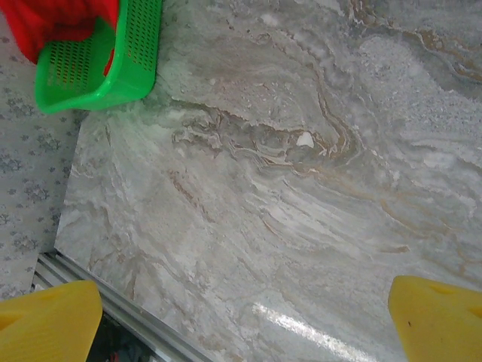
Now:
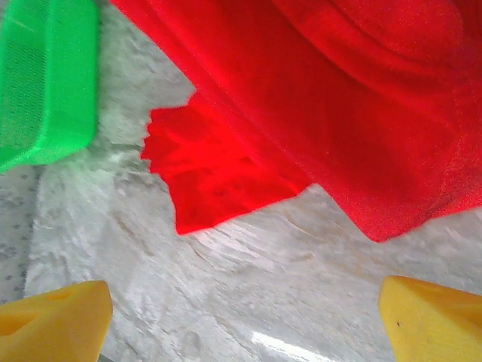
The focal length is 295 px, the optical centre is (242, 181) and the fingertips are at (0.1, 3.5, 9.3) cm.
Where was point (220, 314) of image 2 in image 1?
[287, 291]
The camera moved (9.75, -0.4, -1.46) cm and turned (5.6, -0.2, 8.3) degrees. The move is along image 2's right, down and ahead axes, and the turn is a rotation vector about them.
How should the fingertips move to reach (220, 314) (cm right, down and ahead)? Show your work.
In image 1: (287, 291)
Lens distortion: small
Corrected for the turn = (287, 291) rotated by (-5.6, 0.2, -8.3) degrees = (308, 317)
Parallax in x = 308 − 220 = 88 px
Pixels from centre = 308 − 242 = 66 px
Depth = (focal length × move right − pixels from centre × move ahead) / parallax = (295 × 9.75 − 66 × (-1.46)) / 88 = (2876.25 − (-96.36)) / 88 = 2972.61 / 88 = 33.8 cm
Right of the camera = (x − centre x) × depth / focal length = (220 − 242) × 33.8 / 295 = -2.5 cm
Down from the camera = (y − centre y) × depth / focal length = (314 − 181) × 33.8 / 295 = 15.2 cm
Offset = (right, down, depth) − fingertips = (-2.5, 15.2, 33.8) − (0.1, 3.5, 9.3) = (-2.6, 11.7, 24.5) cm
Would closing now pinch that exact spot? no
